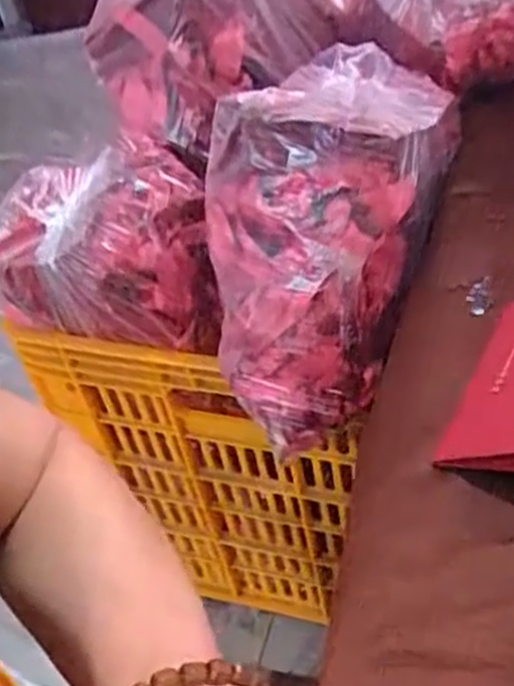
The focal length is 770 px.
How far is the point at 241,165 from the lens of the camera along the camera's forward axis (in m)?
0.578

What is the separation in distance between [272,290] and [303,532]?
0.347m

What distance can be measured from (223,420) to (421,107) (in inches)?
12.87

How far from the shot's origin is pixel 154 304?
2.205 ft

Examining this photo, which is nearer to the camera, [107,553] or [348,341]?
[107,553]

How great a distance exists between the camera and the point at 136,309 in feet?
2.231

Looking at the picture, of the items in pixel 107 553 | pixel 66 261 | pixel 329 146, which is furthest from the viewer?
pixel 66 261

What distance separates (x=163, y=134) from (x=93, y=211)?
0.106 meters

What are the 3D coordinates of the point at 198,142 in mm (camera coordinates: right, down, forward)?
(-51, -178, 727)

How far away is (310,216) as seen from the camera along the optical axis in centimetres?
55.2

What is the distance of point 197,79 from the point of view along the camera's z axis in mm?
690

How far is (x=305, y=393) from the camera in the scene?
0.598m

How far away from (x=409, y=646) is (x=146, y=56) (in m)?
0.573

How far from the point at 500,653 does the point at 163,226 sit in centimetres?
47.3

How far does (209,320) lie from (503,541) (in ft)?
1.301

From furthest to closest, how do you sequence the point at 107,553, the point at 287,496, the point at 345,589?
the point at 287,496 > the point at 345,589 > the point at 107,553

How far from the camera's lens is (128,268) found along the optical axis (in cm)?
65.6

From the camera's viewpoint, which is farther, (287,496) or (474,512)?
(287,496)

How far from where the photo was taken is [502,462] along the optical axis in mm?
374

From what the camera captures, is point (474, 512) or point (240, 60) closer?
point (474, 512)

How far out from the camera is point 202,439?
2.546 feet

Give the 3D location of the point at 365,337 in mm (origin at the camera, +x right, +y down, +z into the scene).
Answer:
(79, -3, 559)

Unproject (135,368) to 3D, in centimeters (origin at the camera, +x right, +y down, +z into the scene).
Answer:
(-11.0, 2.5, 72.1)
